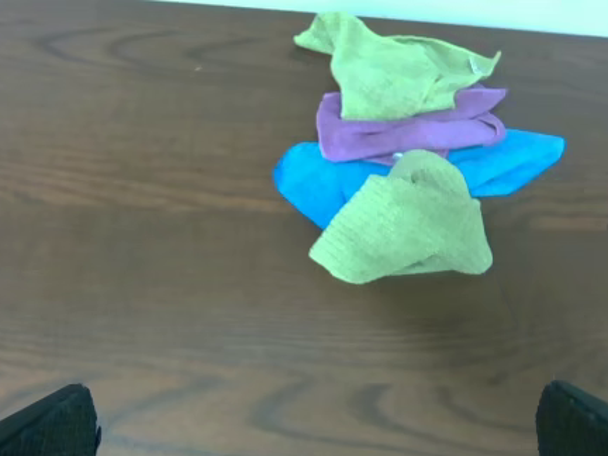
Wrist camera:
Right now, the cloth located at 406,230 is 33.1 centimetres from the gripper tips.
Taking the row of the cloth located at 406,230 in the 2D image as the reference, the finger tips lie below it.
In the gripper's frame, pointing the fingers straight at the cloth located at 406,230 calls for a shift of 8.4 centimetres to the right and 8.2 centimetres down.
